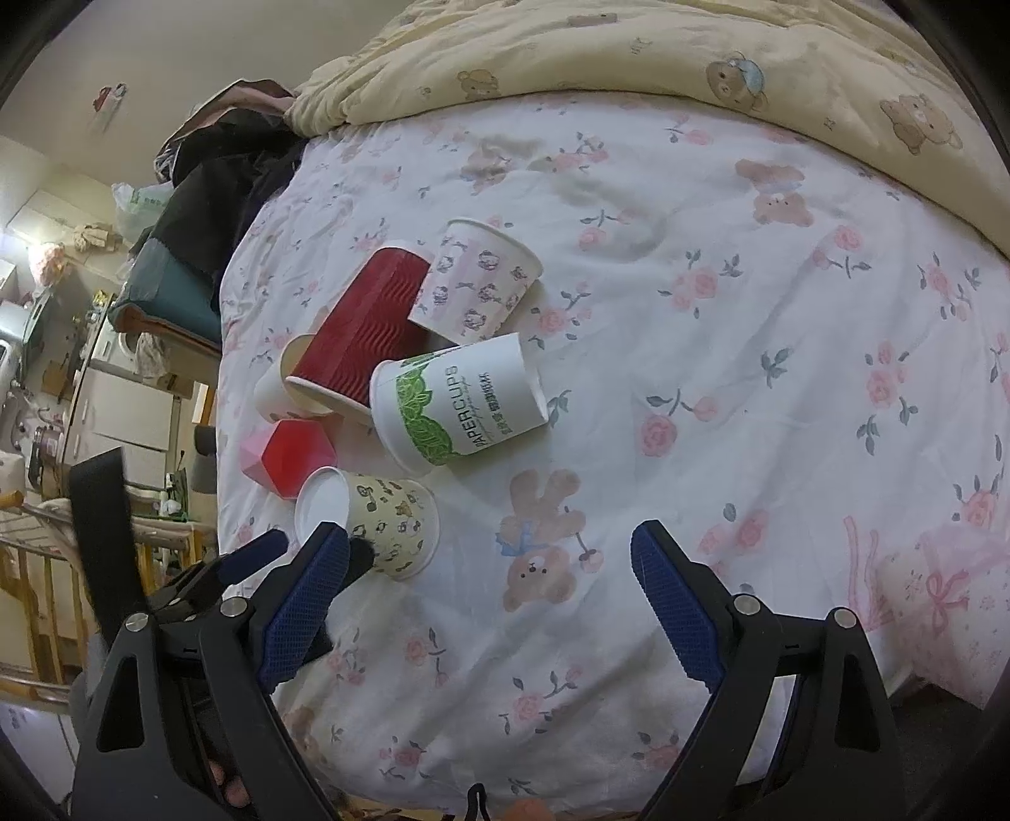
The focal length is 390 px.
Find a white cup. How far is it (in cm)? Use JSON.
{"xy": [443, 406], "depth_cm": 19.5}
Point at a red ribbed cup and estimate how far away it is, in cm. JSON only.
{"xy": [366, 329], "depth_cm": 23.9}
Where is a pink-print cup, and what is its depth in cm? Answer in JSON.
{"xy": [481, 272], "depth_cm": 21.4}
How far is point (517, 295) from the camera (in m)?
0.233
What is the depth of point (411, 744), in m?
0.185
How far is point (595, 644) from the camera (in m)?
0.164
